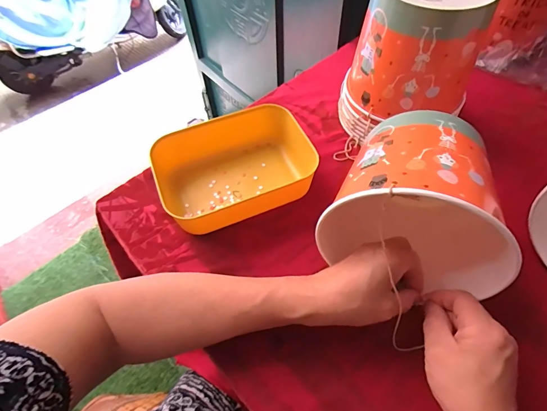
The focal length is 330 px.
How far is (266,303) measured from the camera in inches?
11.71

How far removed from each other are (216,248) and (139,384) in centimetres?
90.9

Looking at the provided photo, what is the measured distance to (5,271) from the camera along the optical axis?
53.59 inches

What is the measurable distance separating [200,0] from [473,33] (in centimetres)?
96.4

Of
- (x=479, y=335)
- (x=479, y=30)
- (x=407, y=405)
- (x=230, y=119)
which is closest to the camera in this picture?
(x=479, y=335)

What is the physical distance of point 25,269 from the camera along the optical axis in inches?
54.78

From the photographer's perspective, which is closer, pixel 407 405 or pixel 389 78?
pixel 407 405

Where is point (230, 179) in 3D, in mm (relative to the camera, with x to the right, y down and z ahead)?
(-60, -35, 454)

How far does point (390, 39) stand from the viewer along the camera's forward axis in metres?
0.368

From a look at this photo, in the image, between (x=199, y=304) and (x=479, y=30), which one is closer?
(x=199, y=304)

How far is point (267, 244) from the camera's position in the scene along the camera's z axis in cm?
39.8

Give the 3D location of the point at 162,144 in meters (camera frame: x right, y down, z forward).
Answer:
(-0.141, -0.078, 0.420)

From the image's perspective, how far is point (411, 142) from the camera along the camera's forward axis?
295mm

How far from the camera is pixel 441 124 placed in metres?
0.312

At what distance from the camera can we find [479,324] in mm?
267

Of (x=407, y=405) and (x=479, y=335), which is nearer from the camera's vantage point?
(x=479, y=335)

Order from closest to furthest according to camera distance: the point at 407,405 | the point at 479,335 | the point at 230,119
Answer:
the point at 479,335
the point at 407,405
the point at 230,119

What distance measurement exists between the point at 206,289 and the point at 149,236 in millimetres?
143

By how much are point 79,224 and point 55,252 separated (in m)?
0.148

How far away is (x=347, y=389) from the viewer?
0.315 metres

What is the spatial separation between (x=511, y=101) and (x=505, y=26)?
115 millimetres

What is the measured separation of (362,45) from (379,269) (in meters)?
0.284

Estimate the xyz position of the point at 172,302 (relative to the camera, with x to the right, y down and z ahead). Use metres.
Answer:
(-0.091, 0.088, 0.300)
